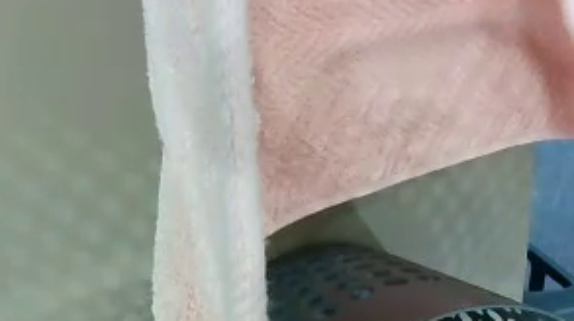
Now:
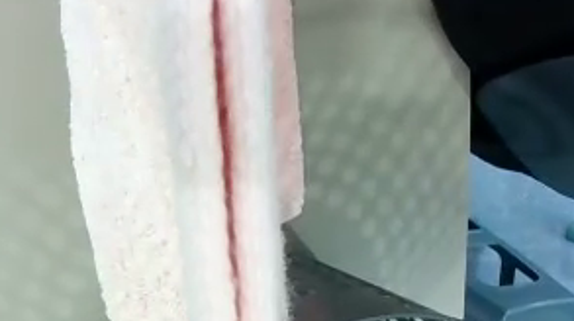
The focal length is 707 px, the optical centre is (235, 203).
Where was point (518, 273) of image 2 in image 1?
[548, 279]
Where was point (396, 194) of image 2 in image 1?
[465, 193]
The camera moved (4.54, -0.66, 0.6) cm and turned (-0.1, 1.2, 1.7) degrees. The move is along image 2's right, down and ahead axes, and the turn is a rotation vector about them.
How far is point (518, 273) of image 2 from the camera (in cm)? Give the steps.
In image 1: (548, 279)
Lens distortion: too large to triangulate
Depth ≈ 147.5 cm
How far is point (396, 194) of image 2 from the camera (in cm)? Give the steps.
In image 1: (465, 193)
Lens distortion: too large to triangulate
Depth ≈ 54.4 cm
